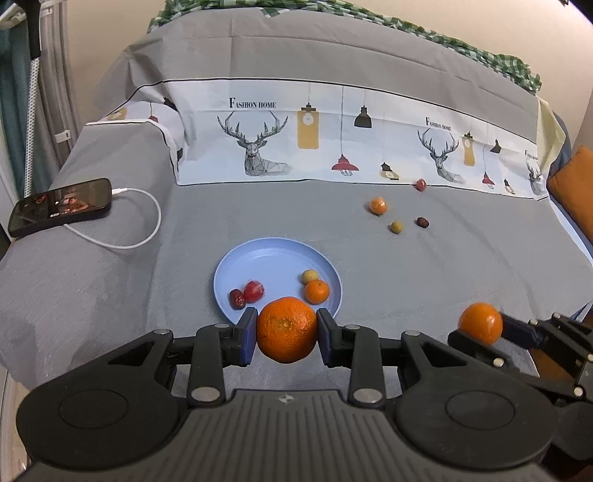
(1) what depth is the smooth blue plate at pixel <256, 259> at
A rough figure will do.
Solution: 19 in
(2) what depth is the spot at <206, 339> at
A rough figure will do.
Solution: 4 in
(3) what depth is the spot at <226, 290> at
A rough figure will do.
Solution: 16 in
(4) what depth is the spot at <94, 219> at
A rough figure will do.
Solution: 11 in
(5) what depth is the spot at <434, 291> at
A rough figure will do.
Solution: 18 in
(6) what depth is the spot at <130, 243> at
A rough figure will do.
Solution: 13 in
